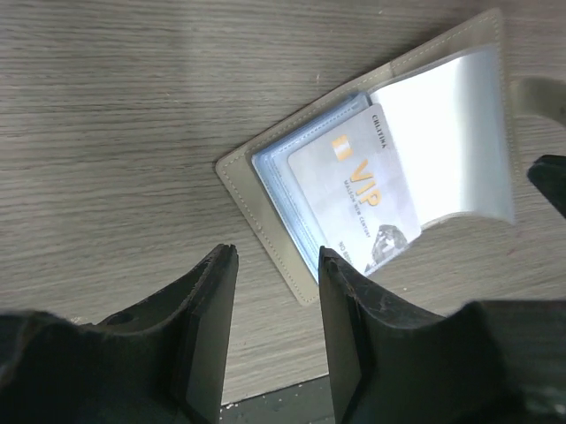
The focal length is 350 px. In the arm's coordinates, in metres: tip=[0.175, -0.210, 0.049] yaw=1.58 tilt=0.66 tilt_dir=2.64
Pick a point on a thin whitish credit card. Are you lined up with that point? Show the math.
Thin whitish credit card: pixel (348, 171)
Going straight down, the gripper lands at: (251, 227)
Gap right in the picture: about 0.045 m
Gap up in the picture: about 0.031 m
Picture right, in the arm's axes = (cos(yaw), sin(yaw)) = (cos(1.58), sin(1.58)) = (-0.009, 1.000)
Picture up, in the arm's axes = (-sin(yaw), cos(yaw)) = (-1.000, -0.009)
Move = gap right * picture right + gap up * picture up = 0.045 * (-0.009, 1.000) + 0.031 * (-1.000, -0.009) = (-0.031, 0.045) m
New position = tip + move = (0.175, -0.210) + (-0.031, 0.045) = (0.144, -0.165) m
Length of the move = sqrt((-0.031)^2 + 0.045^2) = 0.055 m
Lined up (within 0.02 m)? 0.055 >= 0.02, so no
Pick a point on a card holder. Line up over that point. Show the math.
Card holder: pixel (482, 30)
Going straight down, the gripper lands at: (251, 227)
Gap right in the picture: about 0.135 m
Gap up in the picture: about 0.103 m
Picture right, in the arm's axes = (cos(yaw), sin(yaw)) = (cos(1.58), sin(1.58)) = (-0.009, 1.000)
Picture up, in the arm's axes = (-sin(yaw), cos(yaw)) = (-1.000, -0.009)
Move = gap right * picture right + gap up * picture up = 0.135 * (-0.009, 1.000) + 0.103 * (-1.000, -0.009) = (-0.104, 0.134) m
New position = tip + move = (0.175, -0.210) + (-0.104, 0.134) = (0.071, -0.076) m
Length of the move = sqrt((-0.104)^2 + 0.134^2) = 0.170 m
Already lined up (within 0.02 m)? 0.170 >= 0.02, so no
